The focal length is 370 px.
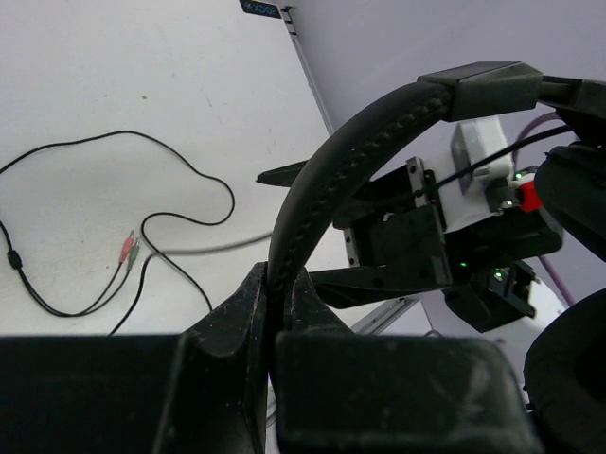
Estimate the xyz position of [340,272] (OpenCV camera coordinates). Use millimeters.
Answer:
(33, 31, 272)

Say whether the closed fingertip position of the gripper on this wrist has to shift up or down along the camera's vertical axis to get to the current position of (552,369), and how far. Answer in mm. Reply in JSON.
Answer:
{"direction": "down", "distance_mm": 39}

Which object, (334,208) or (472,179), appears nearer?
(334,208)

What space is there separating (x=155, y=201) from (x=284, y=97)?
0.364 m

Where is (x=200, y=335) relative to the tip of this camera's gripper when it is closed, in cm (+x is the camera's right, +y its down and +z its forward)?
(-1.5, 0.5, -7.1)

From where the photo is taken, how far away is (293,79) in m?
0.782

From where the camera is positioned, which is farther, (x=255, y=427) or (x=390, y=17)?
(x=390, y=17)

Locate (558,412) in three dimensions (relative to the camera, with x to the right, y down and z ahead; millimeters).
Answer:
(101, 70, 141)

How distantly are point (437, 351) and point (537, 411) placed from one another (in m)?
0.156

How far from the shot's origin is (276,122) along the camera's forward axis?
71.9 cm

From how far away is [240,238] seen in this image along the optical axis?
0.605m

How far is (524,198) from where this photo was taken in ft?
0.772

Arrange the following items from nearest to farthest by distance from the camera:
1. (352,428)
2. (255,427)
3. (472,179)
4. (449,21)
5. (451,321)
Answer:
1. (352,428)
2. (255,427)
3. (472,179)
4. (449,21)
5. (451,321)

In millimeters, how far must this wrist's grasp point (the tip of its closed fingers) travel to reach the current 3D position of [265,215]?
504

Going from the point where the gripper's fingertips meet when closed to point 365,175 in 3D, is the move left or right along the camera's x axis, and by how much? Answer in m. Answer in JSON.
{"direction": "right", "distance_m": 0.024}

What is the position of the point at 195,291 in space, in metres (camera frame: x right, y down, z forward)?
(-0.144, 0.088, 0.534)

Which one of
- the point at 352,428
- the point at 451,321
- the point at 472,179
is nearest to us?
the point at 352,428

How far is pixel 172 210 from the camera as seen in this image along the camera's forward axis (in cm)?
54.1

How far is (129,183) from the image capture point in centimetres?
50.9

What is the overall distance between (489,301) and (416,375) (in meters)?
0.352

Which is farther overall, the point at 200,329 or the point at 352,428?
the point at 200,329

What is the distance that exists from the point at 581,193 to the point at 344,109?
2.579 ft

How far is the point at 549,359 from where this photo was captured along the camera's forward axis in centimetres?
15.1

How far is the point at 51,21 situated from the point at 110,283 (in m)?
0.362

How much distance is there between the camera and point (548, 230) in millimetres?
279

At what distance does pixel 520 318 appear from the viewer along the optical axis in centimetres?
34.6

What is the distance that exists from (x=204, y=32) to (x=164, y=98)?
0.572 ft
